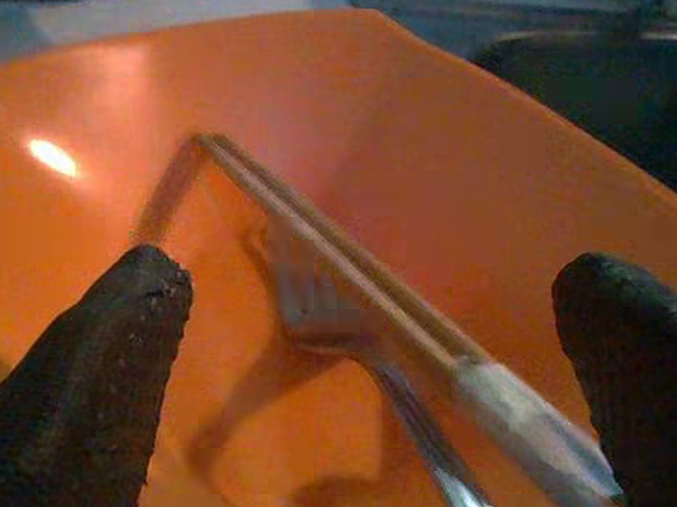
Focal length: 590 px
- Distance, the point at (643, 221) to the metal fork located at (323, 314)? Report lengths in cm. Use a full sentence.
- The metal fork located at (323, 314) lies at a distance from the point at (643, 221) of about 9.0 centimetres.
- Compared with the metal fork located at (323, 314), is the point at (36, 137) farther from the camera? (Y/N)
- N
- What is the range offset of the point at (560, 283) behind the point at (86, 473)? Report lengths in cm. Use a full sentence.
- The depth of the point at (560, 283) exceeds that of the point at (86, 473) by 3.8 centimetres.
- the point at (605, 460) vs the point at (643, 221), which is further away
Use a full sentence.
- Of the point at (605, 460) and the point at (643, 221), the more remote from the camera is the point at (643, 221).
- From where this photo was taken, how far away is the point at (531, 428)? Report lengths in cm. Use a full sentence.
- The depth of the point at (531, 428) is 10.1 centimetres.
